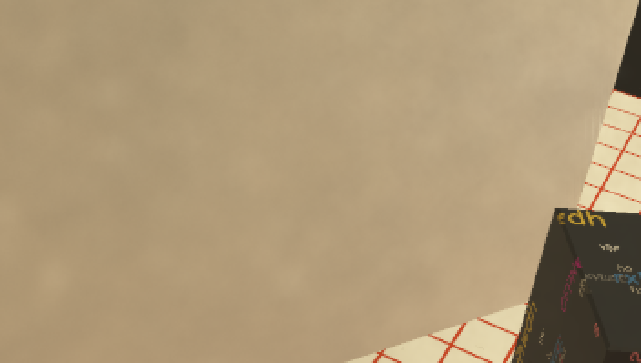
How far back from the lens is the spot at (334, 331)? In cm, please.
55.9

Straight-line distance, the spot at (48, 239) to the spot at (334, 331)? In cm, please.
19.0

What distance is the spot at (567, 101) from the camera at? In cm, please.
55.2

I need to know which is nearer the camera, the spot at (527, 154) or the spot at (48, 239).
spot at (48, 239)

The spot at (326, 272) is how far from the camera? In cm, please.
52.9

Based on this photo, what's the distance between the spot at (17, 334) and the spot at (326, 272)? In cm, please.
16.2

Guess how far the spot at (501, 236) is from the lens. In cm, please.
59.0

